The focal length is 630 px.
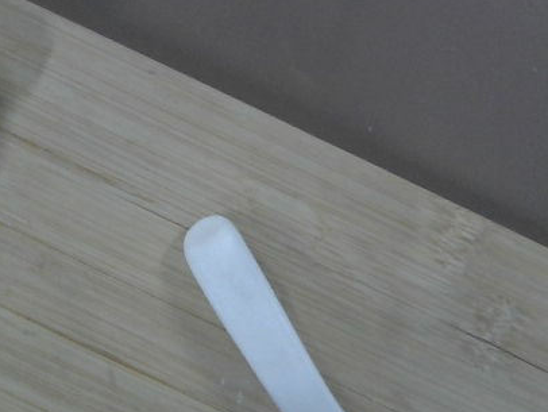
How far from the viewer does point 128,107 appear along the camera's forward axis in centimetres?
18.8

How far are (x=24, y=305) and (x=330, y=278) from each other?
9.2 centimetres

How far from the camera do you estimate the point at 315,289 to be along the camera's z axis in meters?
0.192

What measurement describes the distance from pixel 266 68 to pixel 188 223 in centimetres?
5.6

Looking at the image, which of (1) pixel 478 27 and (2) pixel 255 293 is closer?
(2) pixel 255 293

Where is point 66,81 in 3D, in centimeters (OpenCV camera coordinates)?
(-6.2, -3.7, 18.7)

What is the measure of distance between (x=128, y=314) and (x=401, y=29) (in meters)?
0.124

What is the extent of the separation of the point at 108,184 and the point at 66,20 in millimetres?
51

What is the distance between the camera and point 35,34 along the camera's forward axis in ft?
0.611

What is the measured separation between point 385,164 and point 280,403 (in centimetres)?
8.1

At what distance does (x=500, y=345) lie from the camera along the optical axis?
193mm

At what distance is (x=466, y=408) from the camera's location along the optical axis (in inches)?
7.65

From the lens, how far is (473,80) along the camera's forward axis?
20.3 centimetres

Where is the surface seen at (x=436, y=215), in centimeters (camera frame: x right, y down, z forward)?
(4.9, 0.3, 19.1)

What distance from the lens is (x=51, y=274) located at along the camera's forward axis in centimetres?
19.0

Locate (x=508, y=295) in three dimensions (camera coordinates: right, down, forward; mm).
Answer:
(71, 27, 193)

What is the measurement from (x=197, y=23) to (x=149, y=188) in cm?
5.7

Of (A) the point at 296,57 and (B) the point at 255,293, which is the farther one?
(A) the point at 296,57

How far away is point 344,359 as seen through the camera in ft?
0.633

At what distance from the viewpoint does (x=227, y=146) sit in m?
0.189
